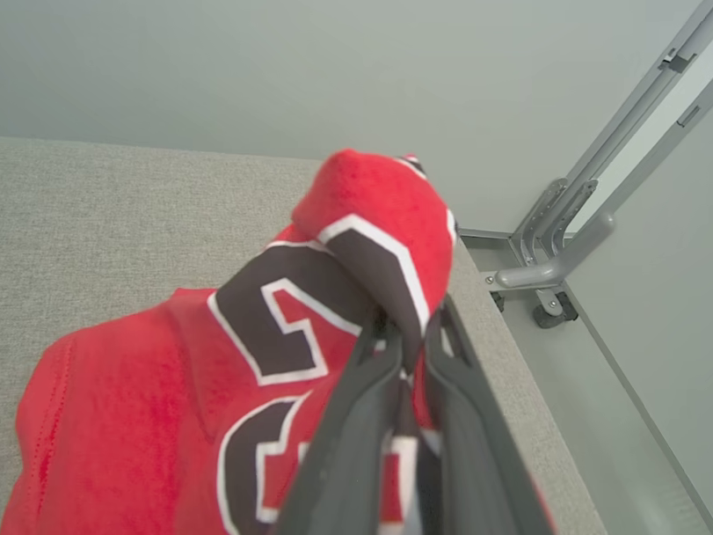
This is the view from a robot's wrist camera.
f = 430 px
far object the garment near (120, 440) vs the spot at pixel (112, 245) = spot at pixel (112, 245)
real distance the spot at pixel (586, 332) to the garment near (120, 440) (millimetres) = 785
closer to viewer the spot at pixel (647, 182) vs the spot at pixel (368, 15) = spot at pixel (368, 15)
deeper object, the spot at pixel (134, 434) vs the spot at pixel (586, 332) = spot at pixel (586, 332)
